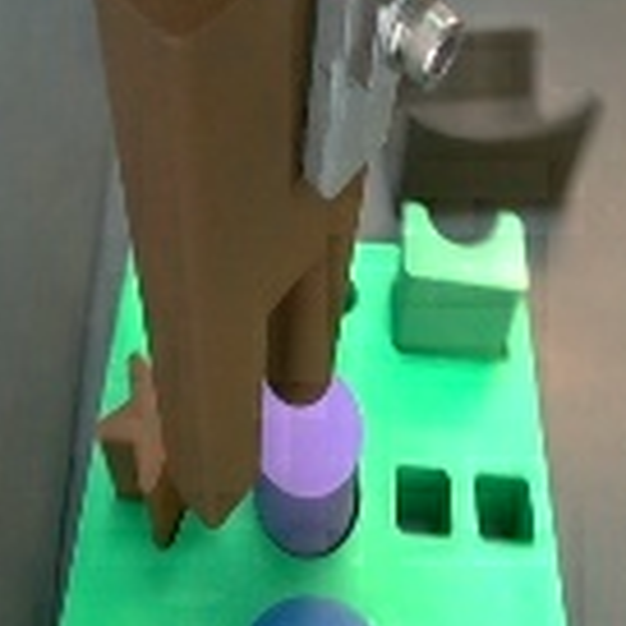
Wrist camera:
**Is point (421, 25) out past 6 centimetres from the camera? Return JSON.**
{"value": true}

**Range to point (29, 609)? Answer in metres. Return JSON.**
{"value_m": 0.365}

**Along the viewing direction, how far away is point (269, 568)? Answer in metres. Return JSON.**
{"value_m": 0.348}

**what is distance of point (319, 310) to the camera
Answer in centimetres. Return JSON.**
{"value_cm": 21.7}

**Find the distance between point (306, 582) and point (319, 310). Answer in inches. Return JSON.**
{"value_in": 6.3}

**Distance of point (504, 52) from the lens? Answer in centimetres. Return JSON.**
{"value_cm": 54.4}

